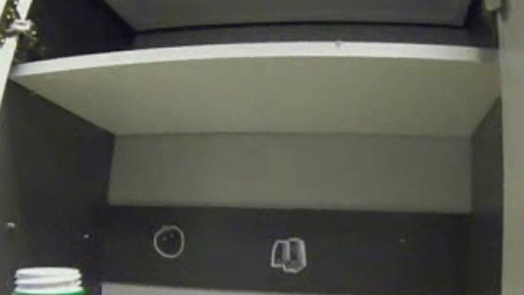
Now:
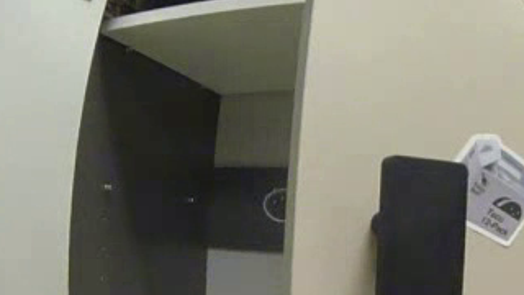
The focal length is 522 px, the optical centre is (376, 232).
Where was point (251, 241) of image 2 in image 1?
[144, 276]
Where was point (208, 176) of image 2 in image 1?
[103, 213]
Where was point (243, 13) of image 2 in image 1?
[138, 66]
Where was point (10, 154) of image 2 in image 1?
out of view
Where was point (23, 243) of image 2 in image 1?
out of view
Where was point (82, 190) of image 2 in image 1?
out of view
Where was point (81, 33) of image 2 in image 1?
out of view
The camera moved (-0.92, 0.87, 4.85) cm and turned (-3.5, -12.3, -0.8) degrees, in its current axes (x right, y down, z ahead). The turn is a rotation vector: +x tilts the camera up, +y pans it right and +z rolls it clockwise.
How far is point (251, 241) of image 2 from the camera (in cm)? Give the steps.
Same point in image 1: (144, 276)
Lens distortion: too large to triangulate
Depth by eye ~ 62.8 cm
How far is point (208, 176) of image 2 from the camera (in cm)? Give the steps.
Same point in image 1: (103, 213)
Lens distortion: too large to triangulate
Depth by eye ~ 63.2 cm
